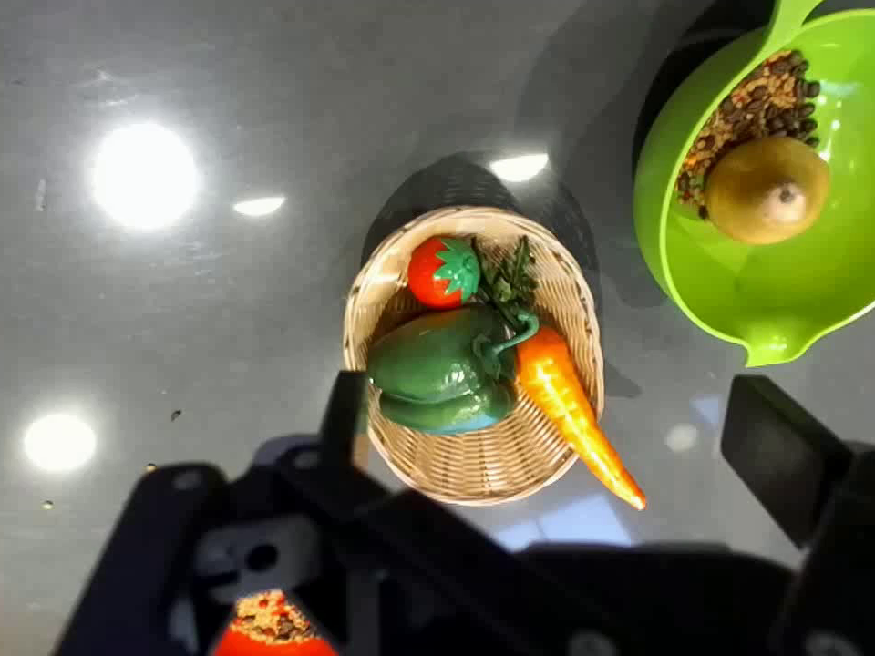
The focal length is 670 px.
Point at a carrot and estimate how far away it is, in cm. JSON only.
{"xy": [550, 379], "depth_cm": 43.7}
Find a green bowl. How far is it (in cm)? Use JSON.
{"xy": [768, 297], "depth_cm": 45.3}
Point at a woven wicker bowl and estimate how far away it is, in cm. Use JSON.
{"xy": [481, 467], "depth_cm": 49.7}
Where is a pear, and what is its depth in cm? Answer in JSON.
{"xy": [768, 180], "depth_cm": 36.8}
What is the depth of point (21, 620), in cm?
52.5
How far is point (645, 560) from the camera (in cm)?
9.5
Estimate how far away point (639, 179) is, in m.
0.400
